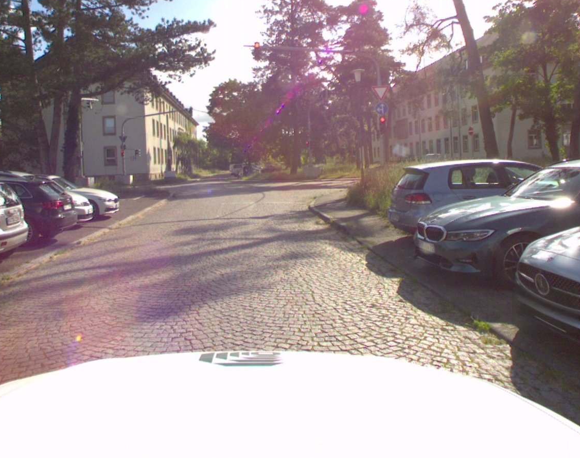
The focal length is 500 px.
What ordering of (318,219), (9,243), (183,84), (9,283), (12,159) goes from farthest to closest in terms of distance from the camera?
(12,159)
(183,84)
(318,219)
(9,243)
(9,283)

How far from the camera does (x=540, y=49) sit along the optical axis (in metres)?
33.0

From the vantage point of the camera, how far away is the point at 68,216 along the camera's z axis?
10.6 meters

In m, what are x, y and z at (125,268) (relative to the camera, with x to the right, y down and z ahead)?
(-2.63, 0.62, 7.76)

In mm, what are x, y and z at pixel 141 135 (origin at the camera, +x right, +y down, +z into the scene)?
(-17200, -10468, 54505)

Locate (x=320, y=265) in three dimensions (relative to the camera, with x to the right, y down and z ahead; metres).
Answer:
(0.39, 0.51, 7.66)

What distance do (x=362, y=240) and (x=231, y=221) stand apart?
4832 mm

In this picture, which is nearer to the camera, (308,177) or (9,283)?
(9,283)

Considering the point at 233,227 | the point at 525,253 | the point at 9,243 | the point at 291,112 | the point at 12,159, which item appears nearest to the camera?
the point at 525,253

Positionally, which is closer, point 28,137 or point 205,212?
point 205,212

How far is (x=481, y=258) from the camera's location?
6243 millimetres

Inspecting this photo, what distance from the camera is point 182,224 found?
532 inches

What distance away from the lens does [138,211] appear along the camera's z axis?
739 inches

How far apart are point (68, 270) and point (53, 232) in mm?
2946

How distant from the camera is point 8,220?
8.10m

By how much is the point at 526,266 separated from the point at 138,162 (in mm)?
54484

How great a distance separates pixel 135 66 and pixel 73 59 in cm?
307

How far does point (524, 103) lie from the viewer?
34430 mm

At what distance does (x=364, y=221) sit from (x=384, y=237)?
1985 mm

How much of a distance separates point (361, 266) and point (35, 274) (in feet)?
16.8

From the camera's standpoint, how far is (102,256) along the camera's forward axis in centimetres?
898

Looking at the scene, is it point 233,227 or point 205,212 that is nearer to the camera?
point 233,227

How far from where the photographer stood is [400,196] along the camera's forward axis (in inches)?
370
